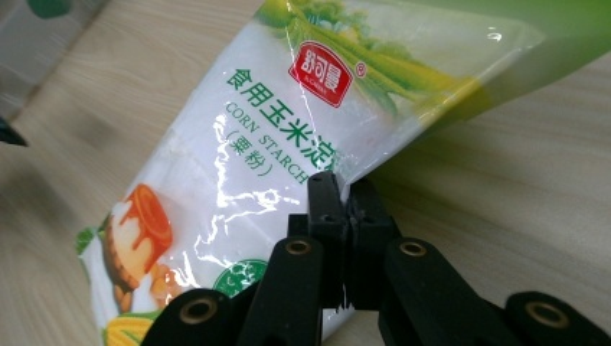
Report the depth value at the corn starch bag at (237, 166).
Depth: 4.4 in.
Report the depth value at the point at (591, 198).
Depth: 4.4 in.
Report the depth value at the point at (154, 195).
Depth: 4.5 in.
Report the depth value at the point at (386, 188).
Depth: 5.6 in.
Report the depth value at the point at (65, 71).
Depth: 12.6 in.
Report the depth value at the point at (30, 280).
Depth: 8.4 in.
